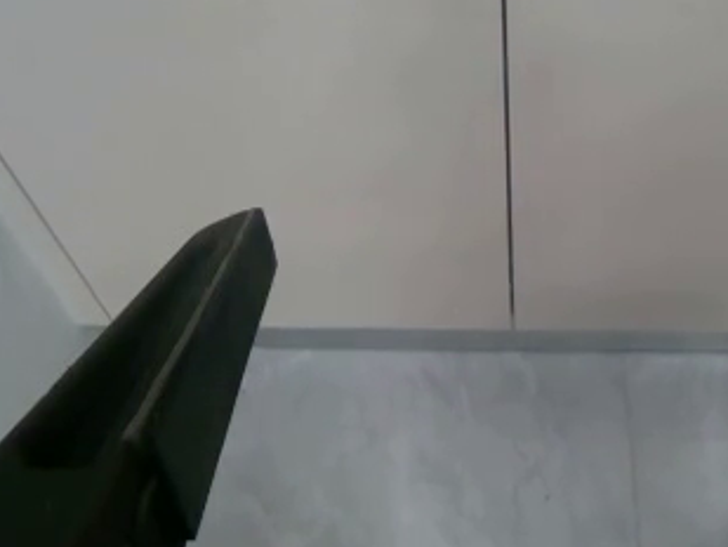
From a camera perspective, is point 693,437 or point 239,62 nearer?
point 239,62

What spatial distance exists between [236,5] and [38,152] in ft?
0.798

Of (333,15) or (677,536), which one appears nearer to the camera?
(333,15)

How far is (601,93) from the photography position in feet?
1.792

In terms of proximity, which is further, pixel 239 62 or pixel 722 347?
pixel 722 347

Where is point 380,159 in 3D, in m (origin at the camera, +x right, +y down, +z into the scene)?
(0.016, -0.095, 0.636)

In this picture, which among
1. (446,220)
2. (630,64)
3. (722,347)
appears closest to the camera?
(630,64)

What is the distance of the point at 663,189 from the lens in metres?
0.611

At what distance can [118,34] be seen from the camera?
579 mm

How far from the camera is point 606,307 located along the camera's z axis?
75.1cm

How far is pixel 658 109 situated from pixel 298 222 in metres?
0.331

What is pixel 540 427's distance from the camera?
2.799ft

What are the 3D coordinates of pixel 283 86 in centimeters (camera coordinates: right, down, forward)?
(-5.7, -14.1, 59.3)

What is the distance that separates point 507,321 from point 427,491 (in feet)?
0.679

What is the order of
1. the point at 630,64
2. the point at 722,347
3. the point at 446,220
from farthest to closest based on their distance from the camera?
the point at 722,347 → the point at 446,220 → the point at 630,64

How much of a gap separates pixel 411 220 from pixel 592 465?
1.159ft

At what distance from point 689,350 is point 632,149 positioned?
1.276 ft

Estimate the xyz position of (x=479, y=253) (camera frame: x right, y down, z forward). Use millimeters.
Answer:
(111, -19, 712)

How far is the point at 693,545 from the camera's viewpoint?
28.88 inches

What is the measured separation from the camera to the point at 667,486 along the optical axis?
77.9 cm

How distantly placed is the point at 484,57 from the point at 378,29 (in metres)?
0.077

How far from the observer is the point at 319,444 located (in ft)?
2.928

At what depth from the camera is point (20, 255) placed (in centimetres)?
79.5
